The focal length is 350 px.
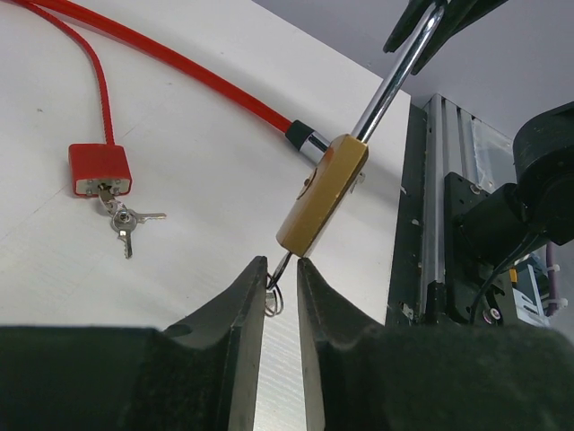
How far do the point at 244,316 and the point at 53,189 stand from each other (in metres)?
0.20

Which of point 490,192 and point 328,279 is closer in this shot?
point 328,279

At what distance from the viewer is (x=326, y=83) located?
43.5 centimetres

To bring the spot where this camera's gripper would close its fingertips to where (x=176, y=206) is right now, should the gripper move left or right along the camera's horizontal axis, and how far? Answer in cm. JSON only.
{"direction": "left", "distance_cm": 7.6}

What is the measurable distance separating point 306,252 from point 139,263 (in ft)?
0.44

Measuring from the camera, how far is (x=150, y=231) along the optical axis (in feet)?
0.74

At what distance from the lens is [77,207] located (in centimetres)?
21.7

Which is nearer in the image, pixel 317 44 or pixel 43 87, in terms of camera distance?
pixel 43 87

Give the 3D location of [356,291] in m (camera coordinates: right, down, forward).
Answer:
(0.051, 0.054, 0.265)

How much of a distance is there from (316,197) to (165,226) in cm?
14.8

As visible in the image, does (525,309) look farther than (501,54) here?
No

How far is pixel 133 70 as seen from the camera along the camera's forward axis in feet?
1.02

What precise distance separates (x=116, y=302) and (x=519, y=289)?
365 millimetres

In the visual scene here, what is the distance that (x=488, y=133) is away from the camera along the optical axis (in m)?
0.55

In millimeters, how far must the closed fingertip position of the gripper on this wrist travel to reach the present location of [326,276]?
120

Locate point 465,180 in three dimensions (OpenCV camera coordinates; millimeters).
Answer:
(209, -47, 411)

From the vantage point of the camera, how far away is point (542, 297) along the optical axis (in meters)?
0.35

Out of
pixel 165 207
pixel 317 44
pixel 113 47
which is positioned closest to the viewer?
pixel 165 207

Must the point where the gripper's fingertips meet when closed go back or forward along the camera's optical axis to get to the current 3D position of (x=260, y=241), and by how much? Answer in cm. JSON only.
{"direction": "forward", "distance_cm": 10.7}

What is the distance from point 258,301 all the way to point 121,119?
22.9 cm

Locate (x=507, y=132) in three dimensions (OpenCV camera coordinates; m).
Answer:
(0.361, -0.146, 0.571)

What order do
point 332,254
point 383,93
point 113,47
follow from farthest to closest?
1. point 113,47
2. point 332,254
3. point 383,93

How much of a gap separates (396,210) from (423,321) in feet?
0.36

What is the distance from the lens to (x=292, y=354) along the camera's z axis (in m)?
0.22

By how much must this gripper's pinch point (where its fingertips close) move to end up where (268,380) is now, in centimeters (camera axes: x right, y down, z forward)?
(-0.8, 7.4, 5.3)

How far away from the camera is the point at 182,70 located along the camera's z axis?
33.6cm

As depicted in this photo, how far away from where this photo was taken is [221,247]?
24.1cm
